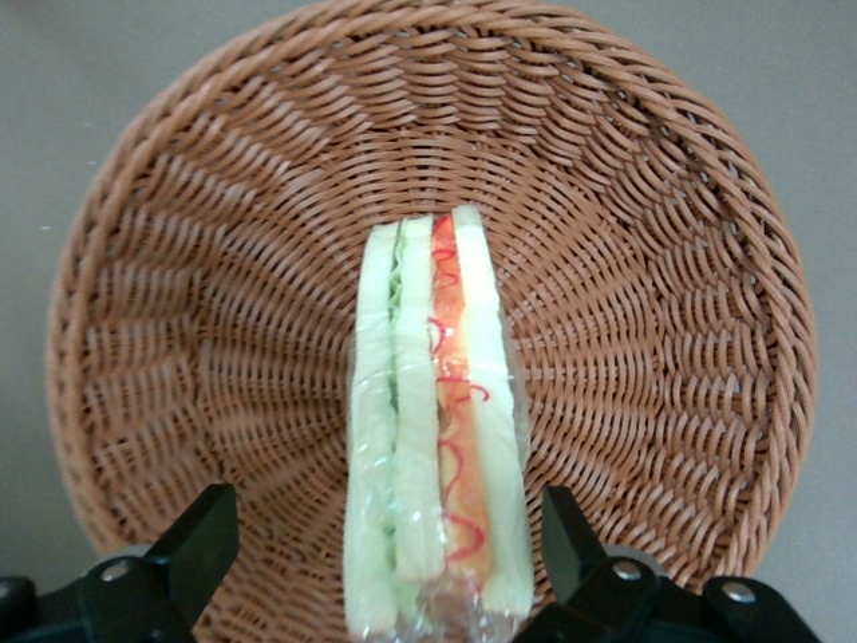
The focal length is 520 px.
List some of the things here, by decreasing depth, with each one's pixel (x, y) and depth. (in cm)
1. brown wicker basket: [652, 288], 23.4 cm
2. wrapped sandwich: [437, 539], 13.3 cm

